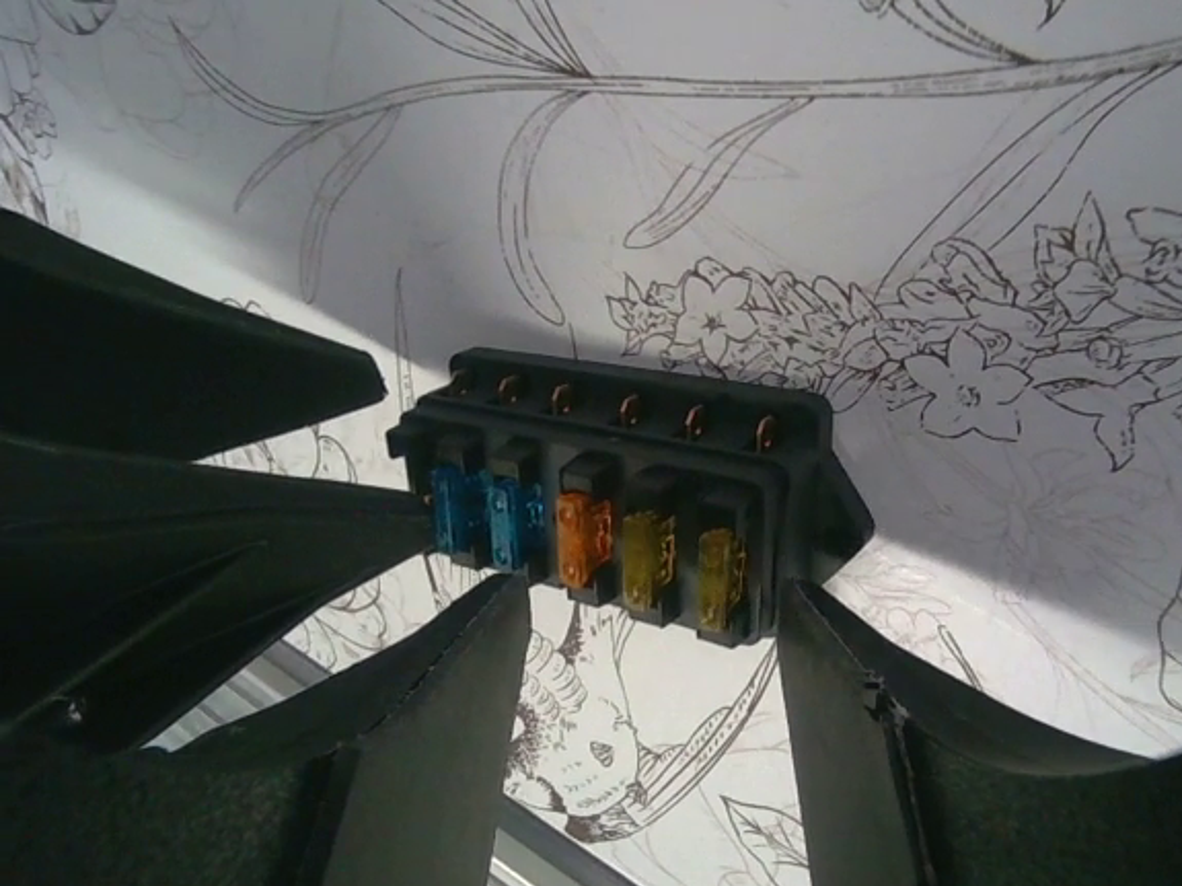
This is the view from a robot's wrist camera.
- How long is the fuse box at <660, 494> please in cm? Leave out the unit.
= 10.1
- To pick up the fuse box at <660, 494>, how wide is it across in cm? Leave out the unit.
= 4.9
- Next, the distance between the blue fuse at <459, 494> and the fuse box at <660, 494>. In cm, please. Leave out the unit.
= 5.0
